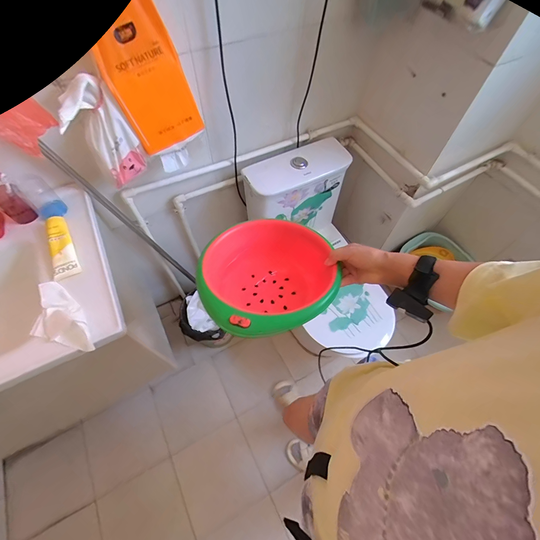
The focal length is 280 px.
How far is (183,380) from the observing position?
132.9 centimetres

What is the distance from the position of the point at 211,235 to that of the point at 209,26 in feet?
2.309

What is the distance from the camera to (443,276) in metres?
0.441

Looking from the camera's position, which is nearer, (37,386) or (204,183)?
(204,183)

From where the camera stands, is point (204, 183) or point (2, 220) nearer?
point (2, 220)

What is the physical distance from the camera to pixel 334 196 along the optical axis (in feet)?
3.744

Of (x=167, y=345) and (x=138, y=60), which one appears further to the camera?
(x=167, y=345)

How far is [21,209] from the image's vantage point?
690mm

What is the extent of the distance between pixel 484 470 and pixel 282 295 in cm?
45.3

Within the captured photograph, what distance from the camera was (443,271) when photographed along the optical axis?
44.2 centimetres

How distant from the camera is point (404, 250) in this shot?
4.803 feet

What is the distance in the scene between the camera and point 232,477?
1151mm

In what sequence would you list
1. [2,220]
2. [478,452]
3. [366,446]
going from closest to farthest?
[478,452] < [366,446] < [2,220]

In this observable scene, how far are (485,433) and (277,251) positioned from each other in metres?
0.500

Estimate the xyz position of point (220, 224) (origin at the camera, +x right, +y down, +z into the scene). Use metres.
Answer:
(-0.210, -0.192, 1.182)

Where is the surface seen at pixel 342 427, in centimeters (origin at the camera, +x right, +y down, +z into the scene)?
(10.6, 23.1, 40.7)

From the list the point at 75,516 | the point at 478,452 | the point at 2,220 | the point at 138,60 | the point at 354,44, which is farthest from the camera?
the point at 75,516

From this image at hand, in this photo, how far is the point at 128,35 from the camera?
21.75 inches

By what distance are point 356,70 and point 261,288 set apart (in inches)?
33.40

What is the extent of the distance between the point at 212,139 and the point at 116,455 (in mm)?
1305

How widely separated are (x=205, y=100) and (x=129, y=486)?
1.441 m

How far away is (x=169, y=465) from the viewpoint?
1.161m

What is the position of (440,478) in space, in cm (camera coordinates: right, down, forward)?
(12.1, 14.8, 19.7)
